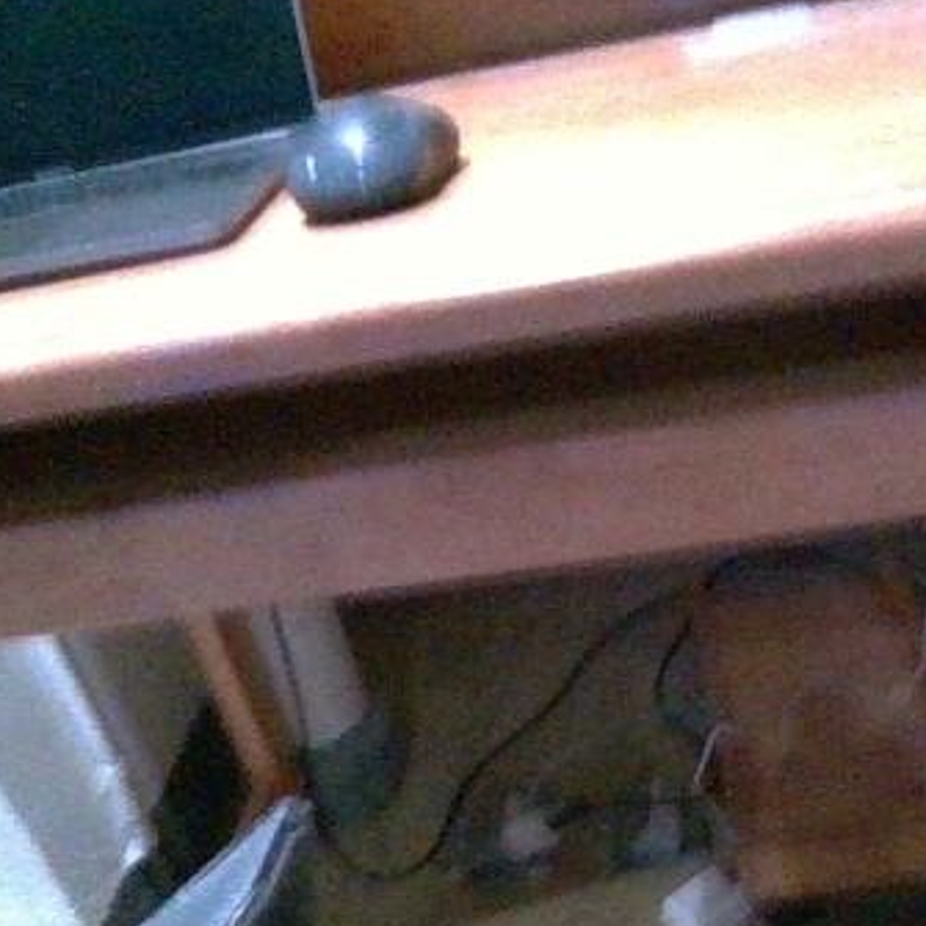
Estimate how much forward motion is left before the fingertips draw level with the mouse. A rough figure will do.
approx. 37 centimetres

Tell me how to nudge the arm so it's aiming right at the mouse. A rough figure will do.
left 8 centimetres, up 1 centimetre

